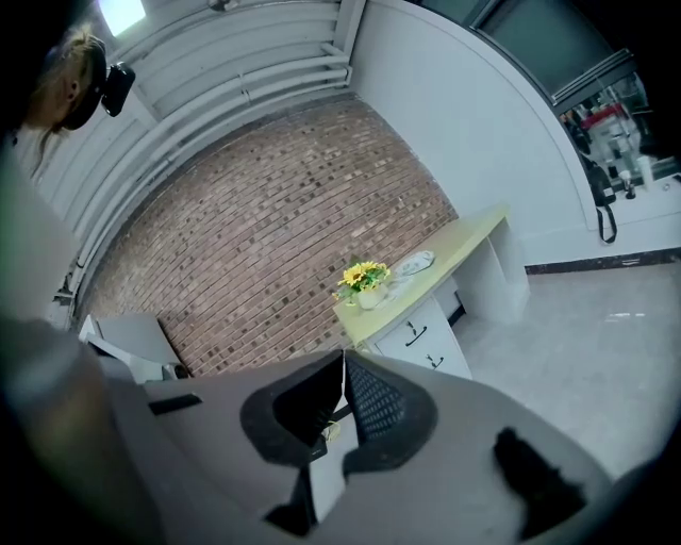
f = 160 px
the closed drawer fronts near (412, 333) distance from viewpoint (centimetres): 58.4
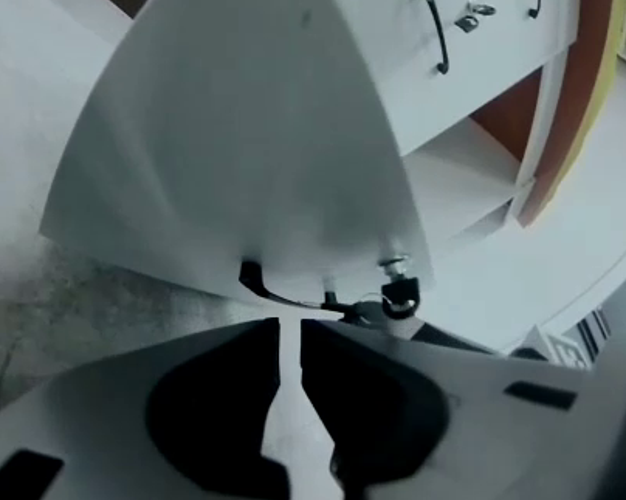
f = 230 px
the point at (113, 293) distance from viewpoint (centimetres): 14.5
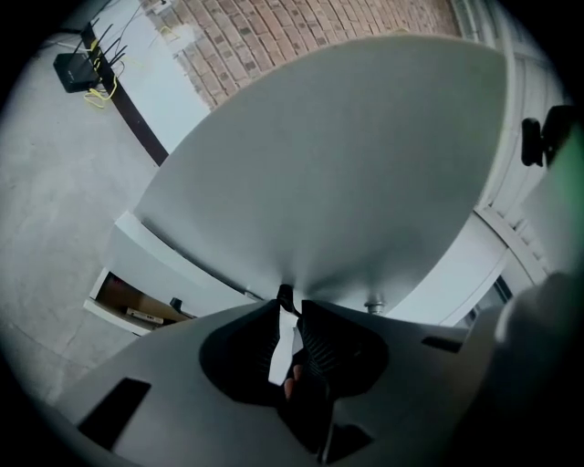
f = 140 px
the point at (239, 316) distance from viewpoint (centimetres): 6.5
